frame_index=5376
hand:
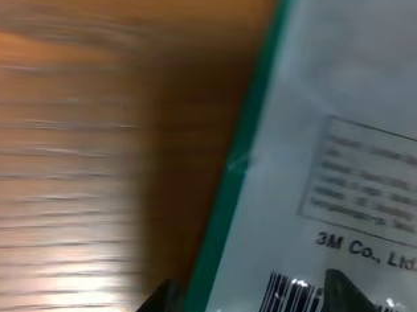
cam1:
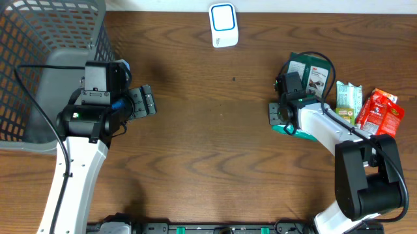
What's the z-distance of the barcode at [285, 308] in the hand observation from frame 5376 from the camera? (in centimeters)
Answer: Around 9.6 cm.
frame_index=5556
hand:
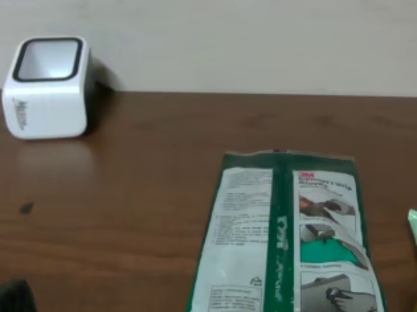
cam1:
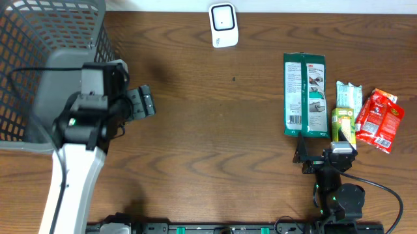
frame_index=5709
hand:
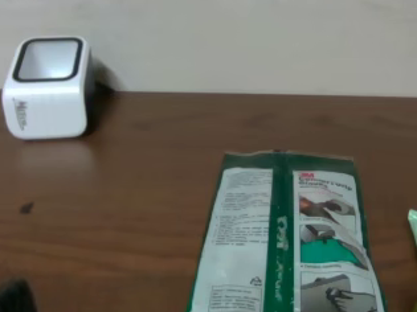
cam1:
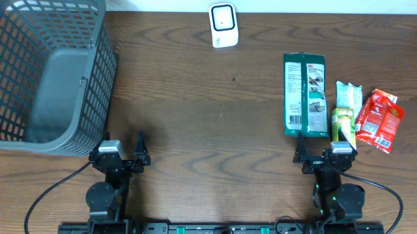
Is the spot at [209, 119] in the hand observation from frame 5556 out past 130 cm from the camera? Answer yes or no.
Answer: No
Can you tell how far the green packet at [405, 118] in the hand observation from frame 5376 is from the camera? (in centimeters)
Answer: Depth: 9.1 cm.
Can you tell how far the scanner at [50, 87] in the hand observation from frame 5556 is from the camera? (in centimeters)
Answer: The depth is 49.0 cm.
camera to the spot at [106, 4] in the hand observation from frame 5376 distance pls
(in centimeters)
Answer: It's 9.7 cm away.
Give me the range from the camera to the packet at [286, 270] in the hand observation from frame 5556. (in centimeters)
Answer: It's 30.2 cm away.
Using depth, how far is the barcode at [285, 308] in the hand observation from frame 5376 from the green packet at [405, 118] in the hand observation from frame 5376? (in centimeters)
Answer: Roughly 5.0 cm.
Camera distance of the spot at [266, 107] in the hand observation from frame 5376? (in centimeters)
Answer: Roughly 9.8 cm from the viewpoint.
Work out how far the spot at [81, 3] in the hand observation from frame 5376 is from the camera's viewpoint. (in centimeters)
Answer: 9.8 cm from the camera.
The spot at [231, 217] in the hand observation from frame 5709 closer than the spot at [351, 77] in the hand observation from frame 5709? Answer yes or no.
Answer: Yes
